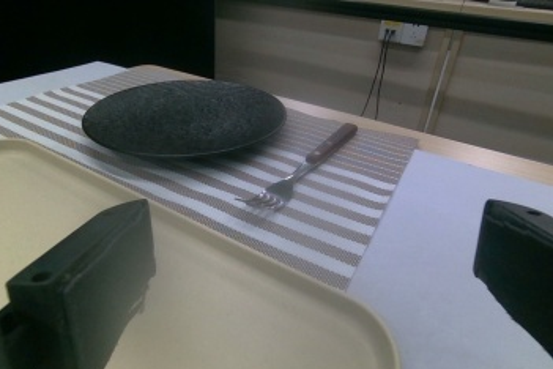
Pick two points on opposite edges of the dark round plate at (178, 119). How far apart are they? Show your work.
Real span: about 19.9 cm
Opposite edges: (82, 119), (284, 119)
Span in the image = 284 - 82 = 202 px
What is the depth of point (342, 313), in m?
0.182
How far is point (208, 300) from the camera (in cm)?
18.9
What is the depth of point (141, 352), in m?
0.163
